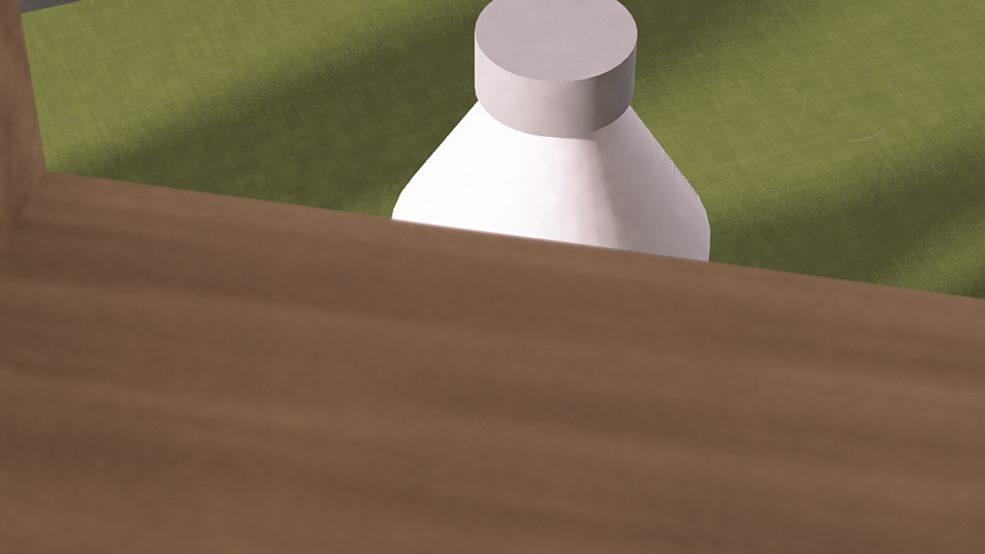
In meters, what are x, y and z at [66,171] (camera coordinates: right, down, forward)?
(-0.118, -0.029, 0.651)

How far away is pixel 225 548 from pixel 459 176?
0.715ft

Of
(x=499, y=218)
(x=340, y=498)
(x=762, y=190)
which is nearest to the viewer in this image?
(x=340, y=498)

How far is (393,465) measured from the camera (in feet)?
0.798

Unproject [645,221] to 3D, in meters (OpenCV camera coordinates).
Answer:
(0.029, -0.011, 0.446)

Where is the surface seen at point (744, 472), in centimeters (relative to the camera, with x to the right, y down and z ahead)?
(2.6, 2.0, 24.3)

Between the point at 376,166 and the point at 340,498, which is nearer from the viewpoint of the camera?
the point at 340,498

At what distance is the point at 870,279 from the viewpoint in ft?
2.038

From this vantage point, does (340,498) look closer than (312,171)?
Yes

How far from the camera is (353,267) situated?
265 millimetres

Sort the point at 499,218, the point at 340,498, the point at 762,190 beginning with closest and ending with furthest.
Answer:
the point at 340,498
the point at 499,218
the point at 762,190

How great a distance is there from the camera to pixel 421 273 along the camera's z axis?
264 mm

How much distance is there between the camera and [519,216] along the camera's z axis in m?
0.439

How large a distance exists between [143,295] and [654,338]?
0.057 meters

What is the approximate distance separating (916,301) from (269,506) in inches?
3.01

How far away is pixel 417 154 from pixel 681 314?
0.402 metres

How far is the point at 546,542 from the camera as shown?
236mm

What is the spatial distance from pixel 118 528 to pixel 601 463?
0.050 metres

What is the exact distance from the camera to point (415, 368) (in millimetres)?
253

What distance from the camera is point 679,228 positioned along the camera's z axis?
1.489 feet

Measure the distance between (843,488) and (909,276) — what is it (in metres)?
0.389

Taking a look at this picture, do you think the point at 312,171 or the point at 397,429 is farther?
the point at 312,171

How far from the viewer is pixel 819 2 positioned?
0.710m
